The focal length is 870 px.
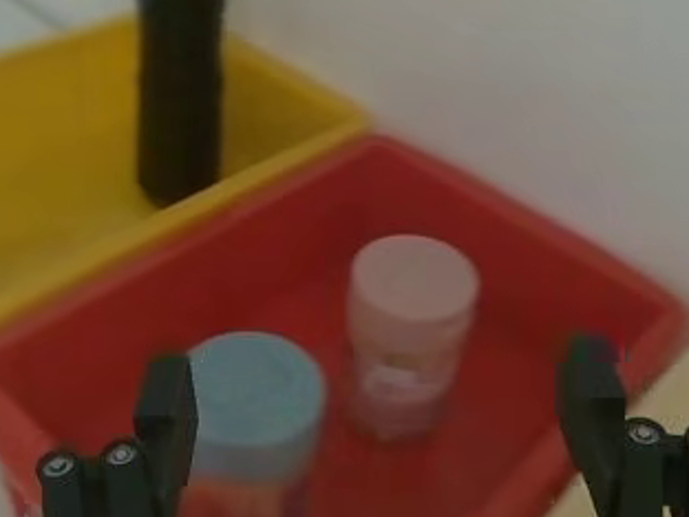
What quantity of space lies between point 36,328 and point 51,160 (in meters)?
0.207

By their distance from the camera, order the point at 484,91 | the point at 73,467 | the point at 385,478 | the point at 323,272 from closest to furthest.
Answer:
1. the point at 73,467
2. the point at 385,478
3. the point at 484,91
4. the point at 323,272

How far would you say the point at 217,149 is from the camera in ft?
1.493

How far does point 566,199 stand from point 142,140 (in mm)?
216

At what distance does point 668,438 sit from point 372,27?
1.033 ft

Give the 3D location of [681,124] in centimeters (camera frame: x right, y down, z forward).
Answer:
(13.5, -5.4, 34.3)

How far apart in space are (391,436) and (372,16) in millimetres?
203

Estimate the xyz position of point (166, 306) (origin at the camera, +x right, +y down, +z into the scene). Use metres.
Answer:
(-0.075, 0.019, 0.368)

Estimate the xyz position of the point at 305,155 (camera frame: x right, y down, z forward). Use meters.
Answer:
(-0.019, -0.050, 0.418)

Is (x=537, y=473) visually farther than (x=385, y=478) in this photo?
No

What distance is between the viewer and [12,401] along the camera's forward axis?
0.292 metres

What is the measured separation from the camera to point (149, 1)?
39.2cm

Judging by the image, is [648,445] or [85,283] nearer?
[648,445]

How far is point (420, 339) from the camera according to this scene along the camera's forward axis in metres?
0.331

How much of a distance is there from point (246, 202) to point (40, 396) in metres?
0.119

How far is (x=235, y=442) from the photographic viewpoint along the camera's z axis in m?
0.275

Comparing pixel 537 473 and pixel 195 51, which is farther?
pixel 195 51

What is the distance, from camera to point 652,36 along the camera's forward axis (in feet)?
1.095

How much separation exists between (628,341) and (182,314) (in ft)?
0.634

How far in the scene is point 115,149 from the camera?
51.1 centimetres

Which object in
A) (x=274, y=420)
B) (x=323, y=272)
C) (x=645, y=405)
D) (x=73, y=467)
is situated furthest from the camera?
(x=323, y=272)

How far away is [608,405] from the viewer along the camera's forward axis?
16.0 centimetres

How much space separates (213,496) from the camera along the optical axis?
0.290m
